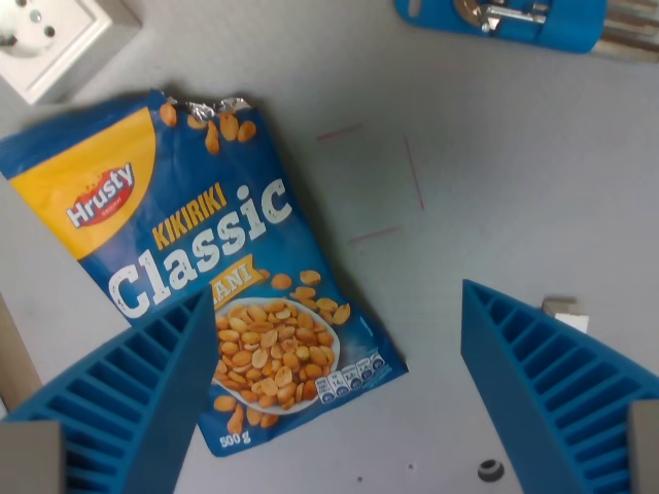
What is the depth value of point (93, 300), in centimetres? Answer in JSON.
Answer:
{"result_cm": 39.9}
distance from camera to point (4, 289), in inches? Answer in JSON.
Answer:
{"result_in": 15.6}
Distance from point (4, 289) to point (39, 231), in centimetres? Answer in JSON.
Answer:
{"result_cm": 4.7}
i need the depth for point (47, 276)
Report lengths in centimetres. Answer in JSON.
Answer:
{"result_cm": 39.3}
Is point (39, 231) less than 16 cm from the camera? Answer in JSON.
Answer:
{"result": false}
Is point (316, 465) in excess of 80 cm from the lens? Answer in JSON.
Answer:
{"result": false}
